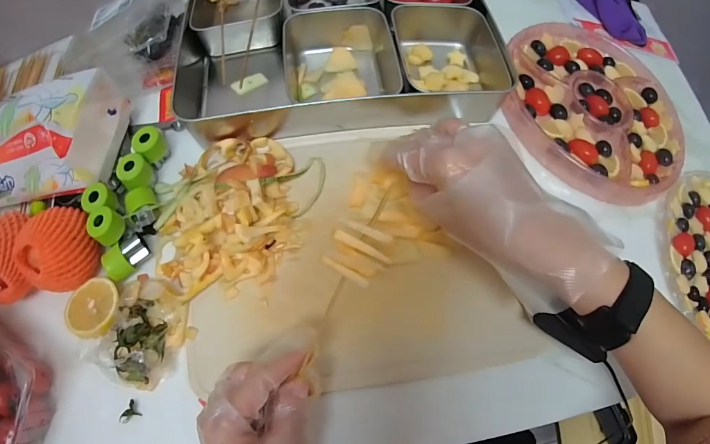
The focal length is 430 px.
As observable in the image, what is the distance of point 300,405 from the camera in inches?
10.11

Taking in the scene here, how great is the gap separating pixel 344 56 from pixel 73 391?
1.451 feet

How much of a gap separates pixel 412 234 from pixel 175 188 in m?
0.228

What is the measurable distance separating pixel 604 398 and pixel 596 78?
14.89 inches

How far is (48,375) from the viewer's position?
1.040 ft

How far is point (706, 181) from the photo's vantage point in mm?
410

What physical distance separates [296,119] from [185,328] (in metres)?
0.225

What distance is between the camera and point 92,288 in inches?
13.26

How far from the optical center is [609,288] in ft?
0.802

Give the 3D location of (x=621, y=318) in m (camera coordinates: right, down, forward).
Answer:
(0.173, 0.056, 0.233)

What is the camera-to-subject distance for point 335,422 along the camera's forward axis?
1.063ft

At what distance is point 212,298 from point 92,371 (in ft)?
0.463

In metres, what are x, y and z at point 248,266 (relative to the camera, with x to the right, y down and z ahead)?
(-0.090, 0.036, 0.353)

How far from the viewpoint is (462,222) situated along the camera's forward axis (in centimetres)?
28.5

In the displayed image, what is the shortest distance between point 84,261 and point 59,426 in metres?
0.164

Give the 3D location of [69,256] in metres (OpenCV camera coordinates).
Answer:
(-0.253, 0.020, 0.318)

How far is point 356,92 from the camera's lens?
1.402ft

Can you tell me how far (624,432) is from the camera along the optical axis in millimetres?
569
